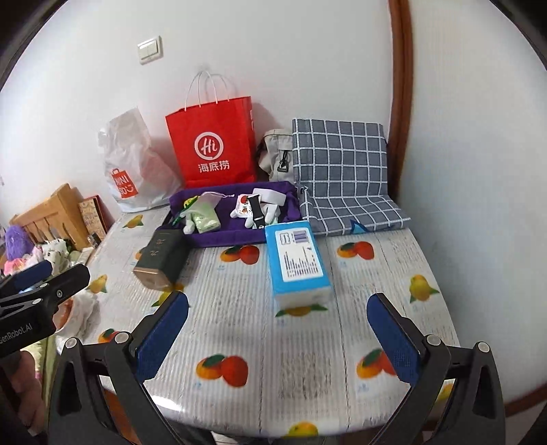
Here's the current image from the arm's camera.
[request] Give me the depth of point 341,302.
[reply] 0.342 m
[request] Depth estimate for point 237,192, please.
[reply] 0.592 m
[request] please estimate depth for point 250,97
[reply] 0.521 m
